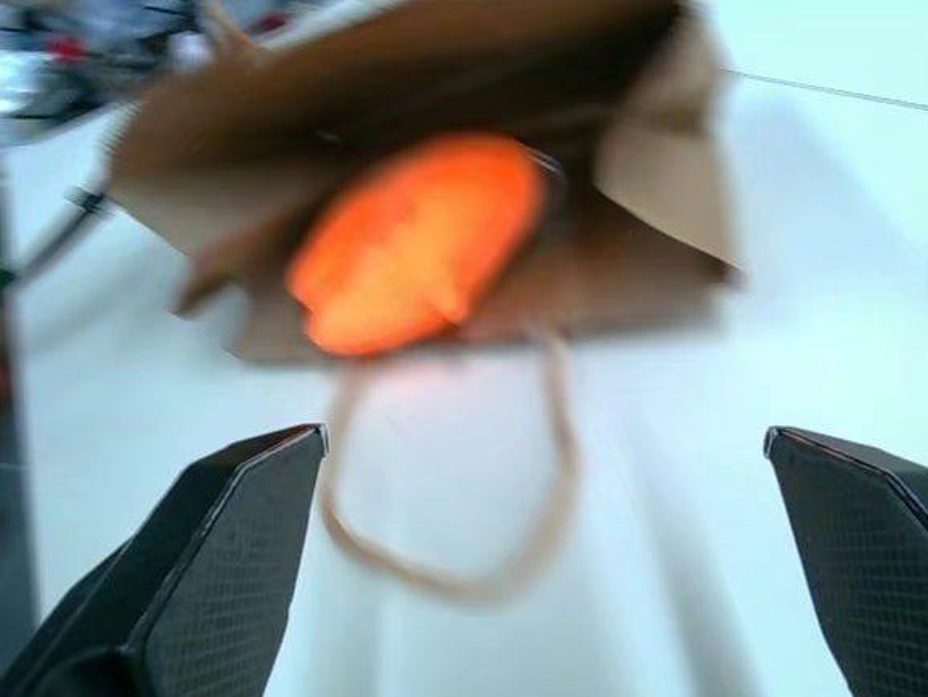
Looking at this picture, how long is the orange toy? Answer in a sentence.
I'd guess 11.2 centimetres.
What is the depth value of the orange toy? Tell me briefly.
23.1 centimetres, roughly.
